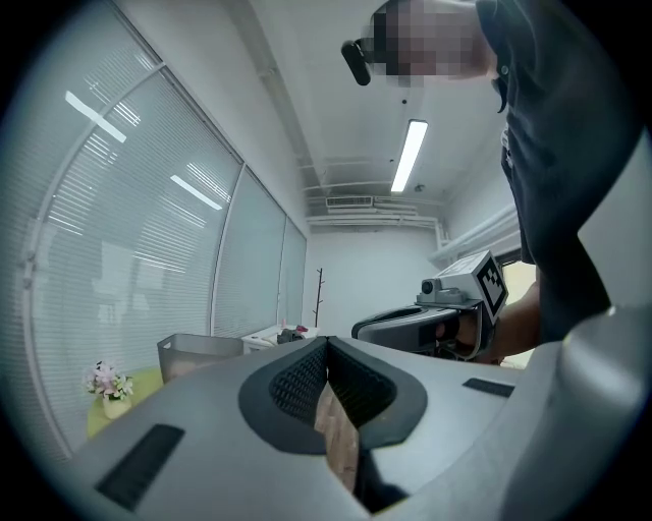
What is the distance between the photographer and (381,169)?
255.2 cm

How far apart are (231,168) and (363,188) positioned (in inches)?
104.49

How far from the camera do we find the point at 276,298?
2035mm

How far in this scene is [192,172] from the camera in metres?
0.770

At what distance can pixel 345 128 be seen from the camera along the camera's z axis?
185.7cm

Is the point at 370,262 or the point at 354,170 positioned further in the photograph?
the point at 370,262

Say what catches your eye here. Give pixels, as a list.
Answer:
- basket (199, 355)

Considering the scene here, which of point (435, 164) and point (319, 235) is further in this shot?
point (319, 235)

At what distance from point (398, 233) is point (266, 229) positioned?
112.99 inches

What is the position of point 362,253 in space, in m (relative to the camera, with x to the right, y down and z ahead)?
(0.804, -0.150, 3.327)

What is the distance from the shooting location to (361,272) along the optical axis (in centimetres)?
323.0

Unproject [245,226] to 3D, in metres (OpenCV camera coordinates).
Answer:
(-0.792, -0.339, 1.401)

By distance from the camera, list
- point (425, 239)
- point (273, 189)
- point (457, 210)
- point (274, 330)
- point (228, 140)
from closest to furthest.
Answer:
point (228, 140), point (274, 330), point (273, 189), point (457, 210), point (425, 239)

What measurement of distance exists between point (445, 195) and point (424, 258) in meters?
1.514

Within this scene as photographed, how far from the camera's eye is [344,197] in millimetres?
2829

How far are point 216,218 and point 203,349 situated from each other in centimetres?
93.6

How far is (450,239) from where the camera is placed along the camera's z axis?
8.904ft

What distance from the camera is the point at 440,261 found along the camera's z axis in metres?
3.043
